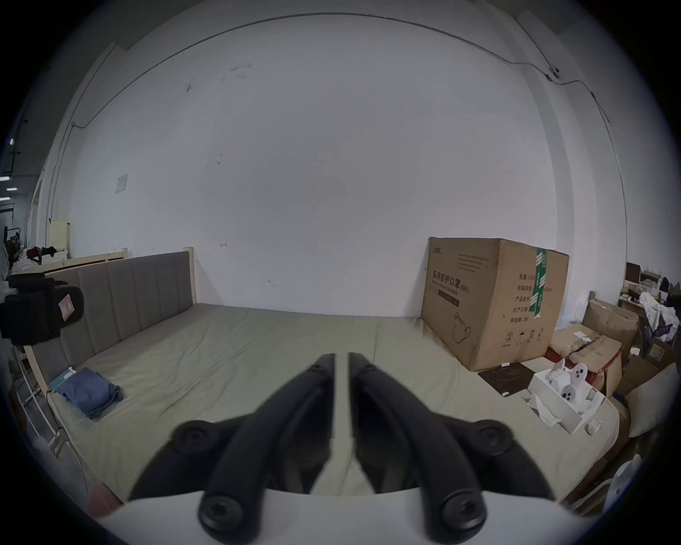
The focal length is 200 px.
Q1. Tell me if the spot at <445, 346> is beyond 0.4m from the camera.
[A] Yes [B] No
A1. [A] Yes

Q2. Between the spot at <353, 165> and the spot at <480, 357>, what's closest to the camera?
[A] the spot at <480, 357> [B] the spot at <353, 165>
A2. [A] the spot at <480, 357>

Q3. Need depth of the spot at <374, 165> from the camera.
[A] 2.252m [B] 1.052m [C] 0.491m
A3. [B] 1.052m

Q4. how far away is the spot at <308, 117> from the camera in this shot
[A] 2.045m [B] 0.995m [C] 4.202m [D] 0.484m
A4. [B] 0.995m

Q5. Let me check the distance from the spot at <374, 165> to the spot at <514, 229>.
[A] 1.119m [B] 0.604m [C] 0.327m [D] 2.070m
A5. [A] 1.119m

